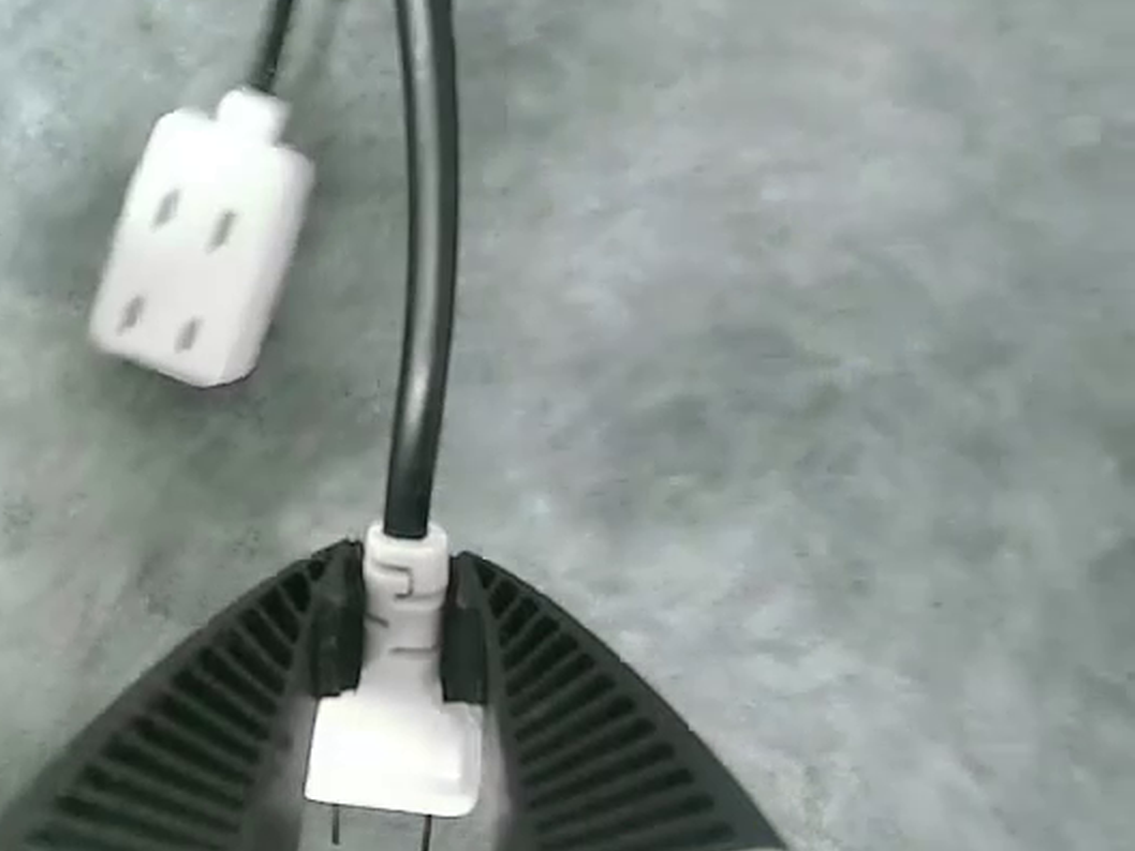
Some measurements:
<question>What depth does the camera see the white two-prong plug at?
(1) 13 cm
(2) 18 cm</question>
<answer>(1) 13 cm</answer>
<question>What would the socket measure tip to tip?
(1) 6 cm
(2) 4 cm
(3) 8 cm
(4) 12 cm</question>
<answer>(1) 6 cm</answer>
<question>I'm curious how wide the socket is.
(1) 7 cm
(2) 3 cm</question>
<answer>(2) 3 cm</answer>
